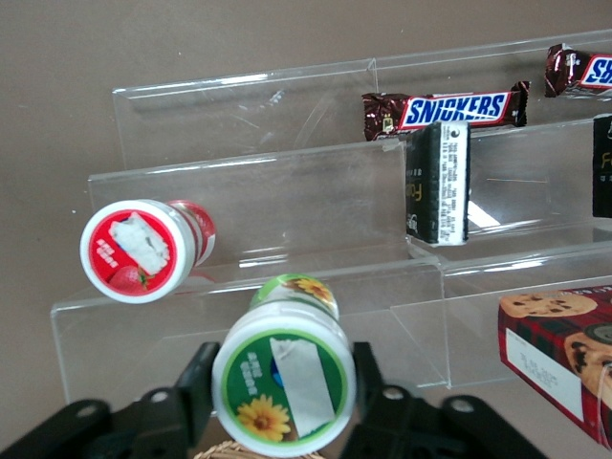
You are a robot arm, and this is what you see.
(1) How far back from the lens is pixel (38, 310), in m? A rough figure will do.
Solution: Approximately 0.36 meters.
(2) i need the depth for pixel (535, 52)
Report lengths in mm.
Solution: Around 356 millimeters.
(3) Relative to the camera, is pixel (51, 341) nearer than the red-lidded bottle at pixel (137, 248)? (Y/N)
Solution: N
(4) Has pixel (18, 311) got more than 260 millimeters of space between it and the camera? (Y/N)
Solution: Y
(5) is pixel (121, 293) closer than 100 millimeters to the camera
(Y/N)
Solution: N
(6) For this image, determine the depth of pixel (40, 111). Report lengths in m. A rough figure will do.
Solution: About 0.34 meters.
